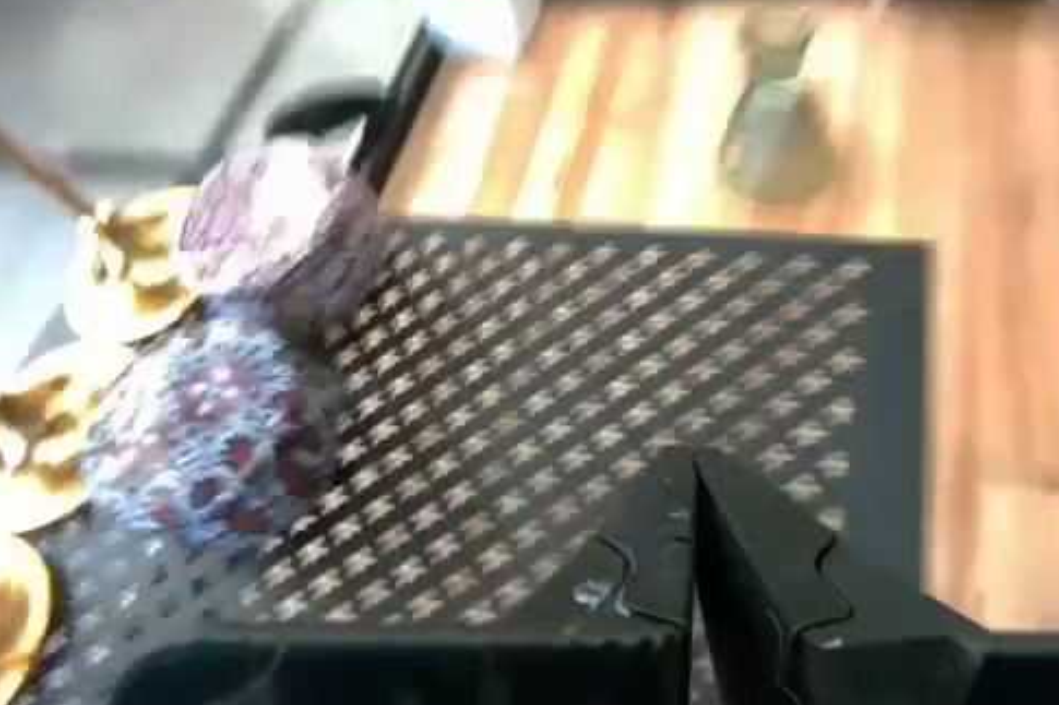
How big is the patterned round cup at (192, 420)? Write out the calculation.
Actual size ≈ 5.6 cm
Endpoints: (131, 369), (303, 513)
Apparent size = √((303 − 131)² + (513 − 369)²) = 224 px
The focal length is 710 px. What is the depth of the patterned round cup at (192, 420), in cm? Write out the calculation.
Depth = focal length × actual size / apparent size = 710 × 5.6 / 224 = 17.7 cm
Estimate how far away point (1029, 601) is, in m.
0.274
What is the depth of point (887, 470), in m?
0.172
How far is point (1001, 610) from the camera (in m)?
0.274
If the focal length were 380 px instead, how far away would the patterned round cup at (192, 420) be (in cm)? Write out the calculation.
Depth = focal length × actual size / apparent size = 380 × 5.6 / 224 = 9.5 cm
